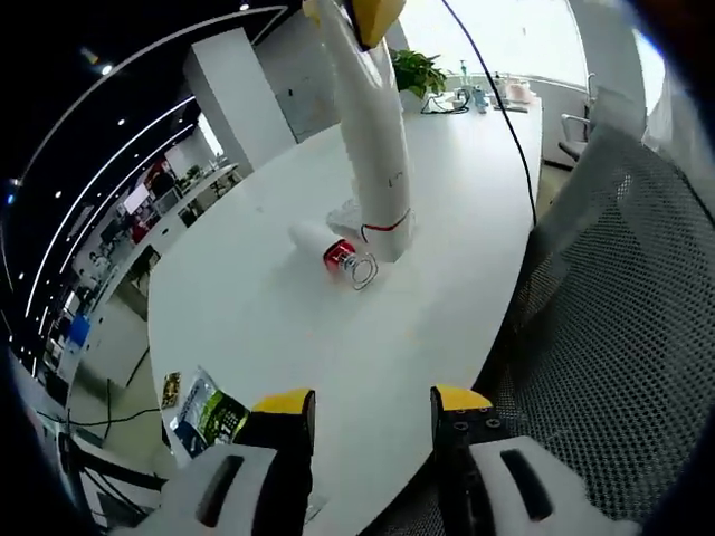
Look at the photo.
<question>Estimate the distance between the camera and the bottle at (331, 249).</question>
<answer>about 10.6in</answer>
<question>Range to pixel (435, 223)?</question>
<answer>about 11.7in</answer>
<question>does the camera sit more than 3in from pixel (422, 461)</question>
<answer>yes</answer>
